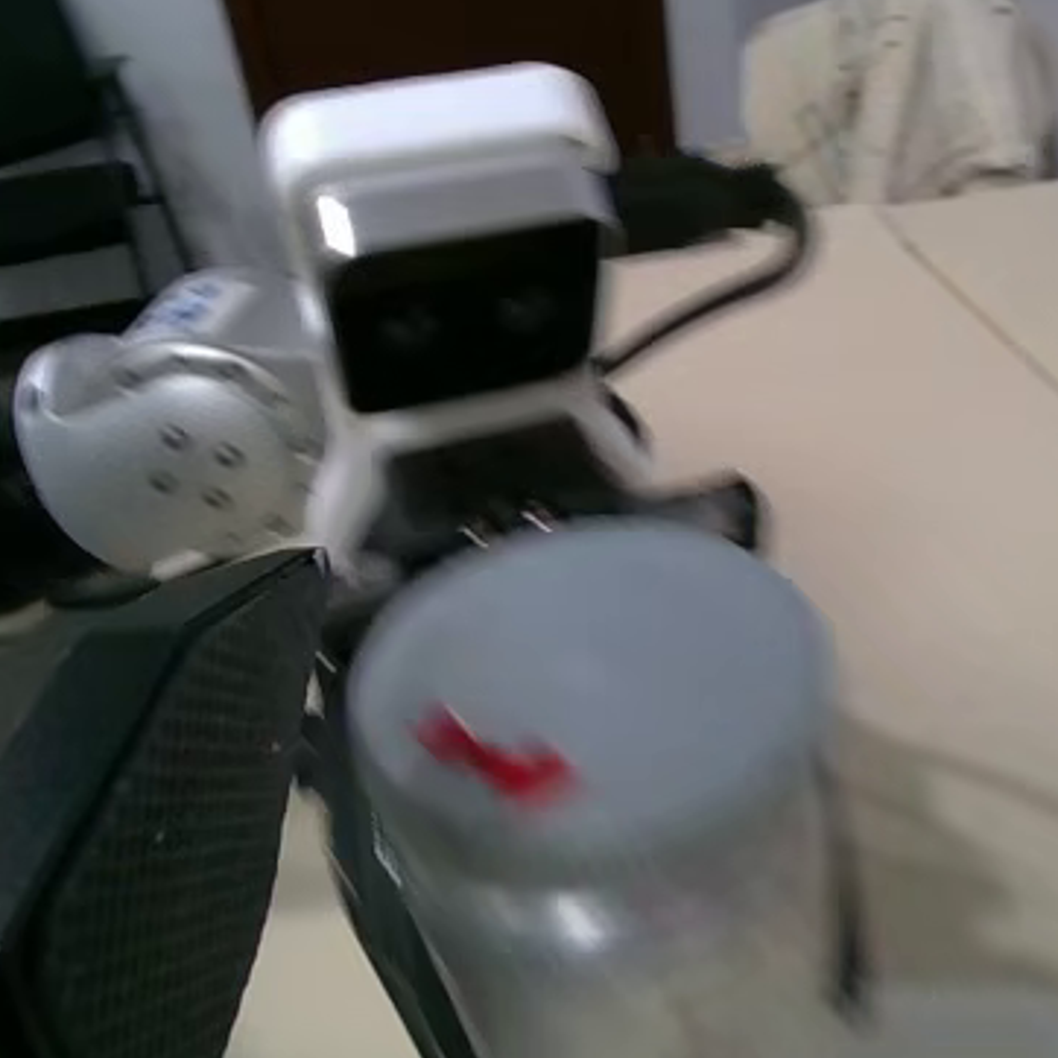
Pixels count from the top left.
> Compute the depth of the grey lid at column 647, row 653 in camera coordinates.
About 4.6 inches from the camera.
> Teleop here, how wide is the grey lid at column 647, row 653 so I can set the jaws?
That'd be about 1.8 inches.
